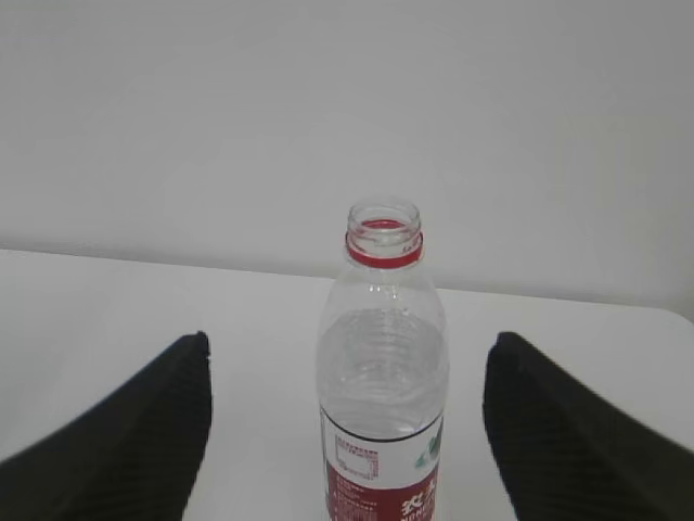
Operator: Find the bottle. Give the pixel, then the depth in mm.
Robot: column 382, row 435, 235 mm
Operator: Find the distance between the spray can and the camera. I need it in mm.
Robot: spray can not found
